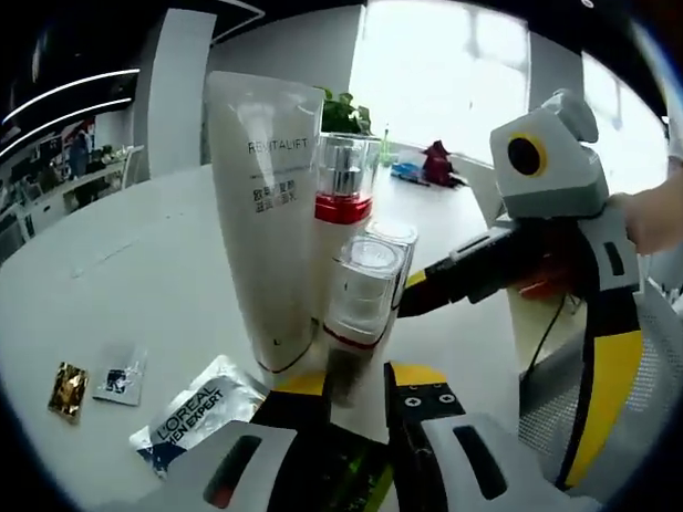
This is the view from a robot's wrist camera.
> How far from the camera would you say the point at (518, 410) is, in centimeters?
approx. 12.8 centimeters
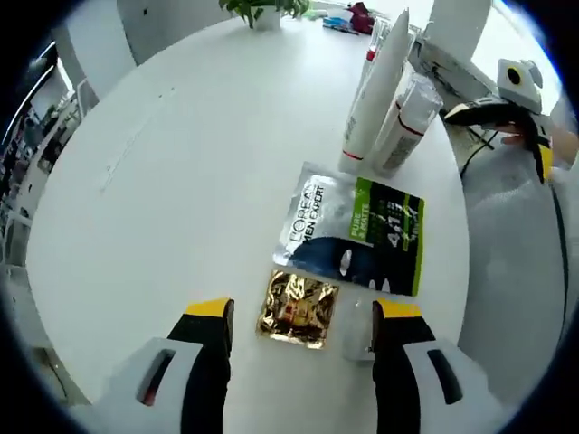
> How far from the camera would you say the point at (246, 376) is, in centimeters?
approx. 12.9 centimeters
